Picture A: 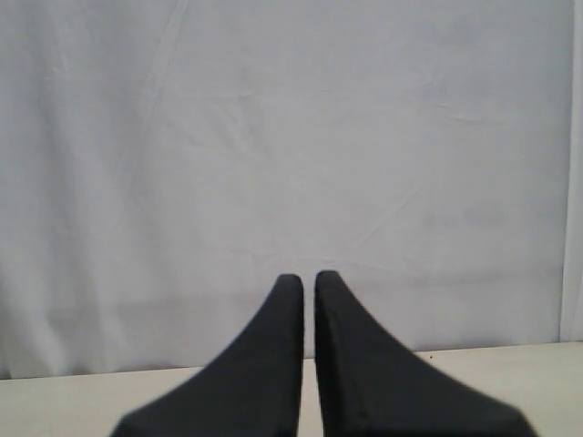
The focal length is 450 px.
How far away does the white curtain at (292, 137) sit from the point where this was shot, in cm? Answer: Around 69.3 cm.
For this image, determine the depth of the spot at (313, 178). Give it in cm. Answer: Around 70.0 cm.
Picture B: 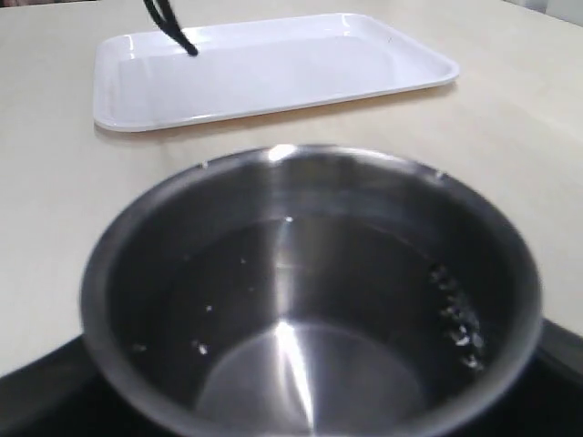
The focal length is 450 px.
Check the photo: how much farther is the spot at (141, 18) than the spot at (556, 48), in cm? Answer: Around 8.1 cm.
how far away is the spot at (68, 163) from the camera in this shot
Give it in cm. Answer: Around 25.4 cm.
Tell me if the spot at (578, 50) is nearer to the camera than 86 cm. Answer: Yep.
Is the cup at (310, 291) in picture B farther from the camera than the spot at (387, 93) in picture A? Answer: Nope.
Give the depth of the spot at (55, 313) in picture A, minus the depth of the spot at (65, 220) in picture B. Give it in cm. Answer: 56.8 cm.
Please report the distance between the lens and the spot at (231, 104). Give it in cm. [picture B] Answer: Around 31.9 cm.
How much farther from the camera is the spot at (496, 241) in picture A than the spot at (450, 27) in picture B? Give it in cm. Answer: 21.6 cm.
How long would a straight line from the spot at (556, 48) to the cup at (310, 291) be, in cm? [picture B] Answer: Around 41.5 cm.
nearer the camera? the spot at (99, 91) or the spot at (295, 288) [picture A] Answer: The spot at (295, 288).
